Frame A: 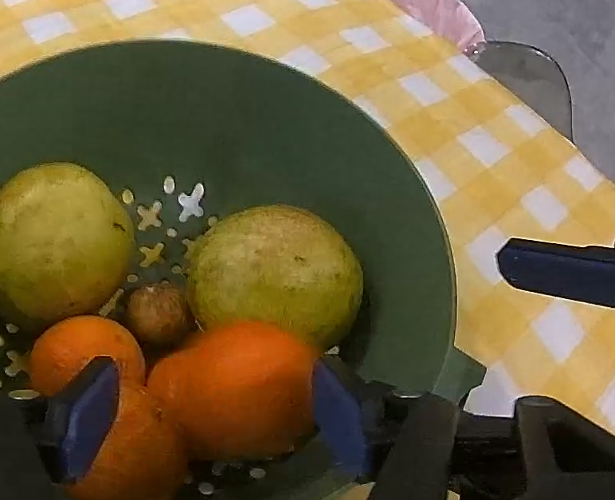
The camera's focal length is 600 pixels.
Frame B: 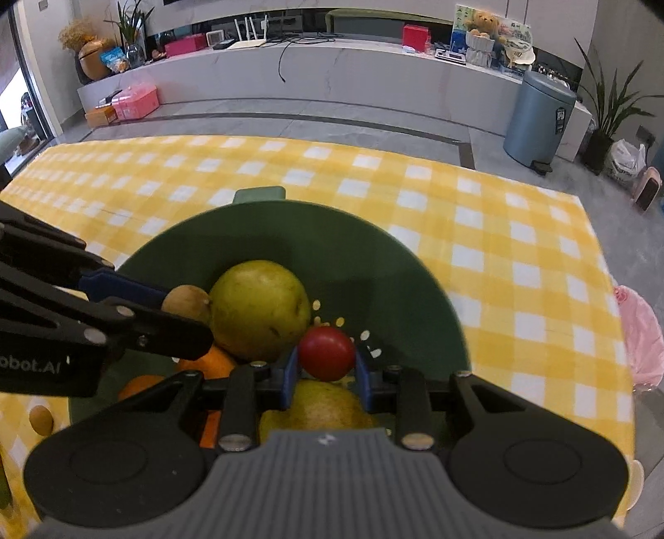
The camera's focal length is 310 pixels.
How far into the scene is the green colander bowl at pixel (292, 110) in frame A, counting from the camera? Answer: 0.247 m.
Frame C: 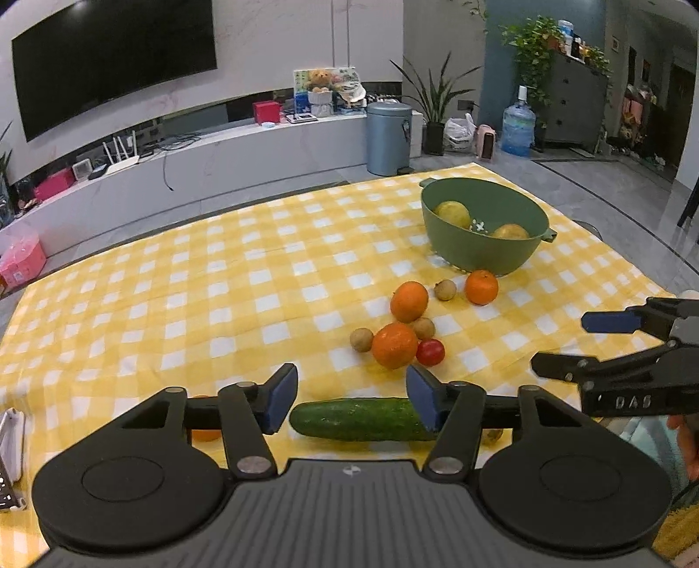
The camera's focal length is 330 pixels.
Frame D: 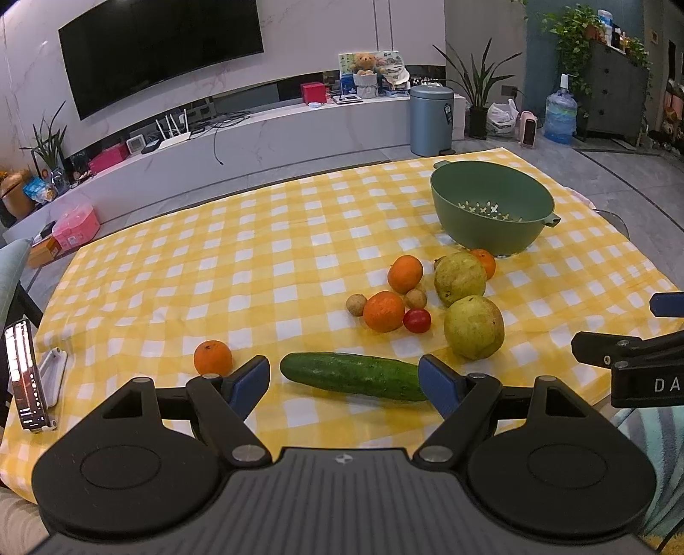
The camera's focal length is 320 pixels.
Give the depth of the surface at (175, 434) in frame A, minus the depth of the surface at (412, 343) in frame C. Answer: -0.130 m.
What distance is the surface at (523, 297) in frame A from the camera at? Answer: 0.304 m.
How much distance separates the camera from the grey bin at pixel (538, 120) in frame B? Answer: 0.900 m.
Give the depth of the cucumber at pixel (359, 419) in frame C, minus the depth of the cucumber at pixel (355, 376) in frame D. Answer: -0.037 m.
